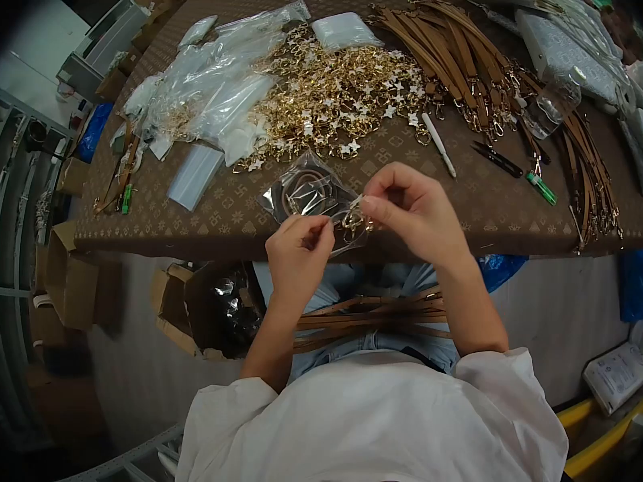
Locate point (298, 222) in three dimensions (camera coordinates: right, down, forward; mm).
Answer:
(-27, -21, 282)

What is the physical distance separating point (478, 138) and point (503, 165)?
2.44 inches

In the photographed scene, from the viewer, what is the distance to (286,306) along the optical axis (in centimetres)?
29.1

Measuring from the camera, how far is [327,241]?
291mm

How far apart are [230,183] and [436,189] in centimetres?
33.4

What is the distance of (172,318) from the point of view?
3.148 ft

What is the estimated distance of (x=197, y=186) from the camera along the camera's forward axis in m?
0.415

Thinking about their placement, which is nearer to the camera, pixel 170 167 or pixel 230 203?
pixel 230 203

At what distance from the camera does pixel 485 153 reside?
31.9cm

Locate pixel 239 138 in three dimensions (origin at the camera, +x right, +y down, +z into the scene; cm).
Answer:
(-14.5, -18.0, 39.1)

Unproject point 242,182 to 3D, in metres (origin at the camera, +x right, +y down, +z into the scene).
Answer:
(-0.135, -0.099, 0.399)

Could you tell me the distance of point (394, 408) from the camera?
19.2 centimetres

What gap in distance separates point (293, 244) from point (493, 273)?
2.974ft

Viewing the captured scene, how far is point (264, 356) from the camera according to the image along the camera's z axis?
0.317 metres

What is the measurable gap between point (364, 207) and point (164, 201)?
0.424 metres

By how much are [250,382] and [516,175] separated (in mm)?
512

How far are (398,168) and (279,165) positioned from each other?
240 millimetres

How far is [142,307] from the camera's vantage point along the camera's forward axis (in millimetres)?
1147

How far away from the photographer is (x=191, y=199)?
0.413 m
